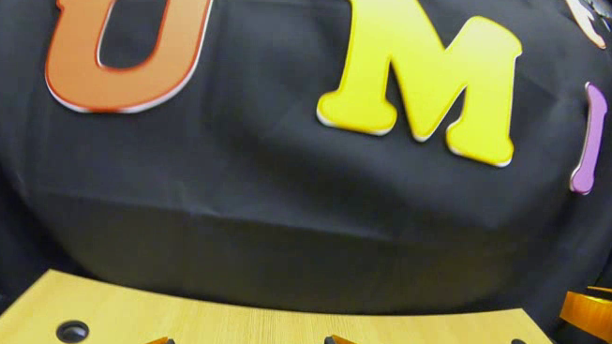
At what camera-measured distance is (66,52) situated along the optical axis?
33.5cm

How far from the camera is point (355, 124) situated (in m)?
0.402

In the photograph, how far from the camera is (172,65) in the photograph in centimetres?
36.8

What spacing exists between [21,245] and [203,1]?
1.955 ft

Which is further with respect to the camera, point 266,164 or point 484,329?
point 484,329

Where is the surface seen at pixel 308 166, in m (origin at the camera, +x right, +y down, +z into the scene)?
(0.004, -0.009, 0.408)

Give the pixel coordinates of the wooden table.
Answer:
[239,332]

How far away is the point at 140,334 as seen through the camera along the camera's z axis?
321 millimetres

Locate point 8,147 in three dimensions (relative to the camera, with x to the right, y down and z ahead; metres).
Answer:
(-0.492, -0.084, 0.323)

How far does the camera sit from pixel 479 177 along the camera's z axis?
42.7 centimetres

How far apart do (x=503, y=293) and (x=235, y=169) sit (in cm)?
60.4

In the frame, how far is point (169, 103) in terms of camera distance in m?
0.377

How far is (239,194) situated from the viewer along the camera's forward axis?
0.407m

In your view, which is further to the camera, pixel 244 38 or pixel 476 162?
pixel 476 162

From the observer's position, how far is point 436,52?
1.273 feet

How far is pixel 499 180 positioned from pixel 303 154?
334 millimetres

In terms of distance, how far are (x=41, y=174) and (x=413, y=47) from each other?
2.041 feet

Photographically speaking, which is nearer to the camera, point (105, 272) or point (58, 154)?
point (58, 154)
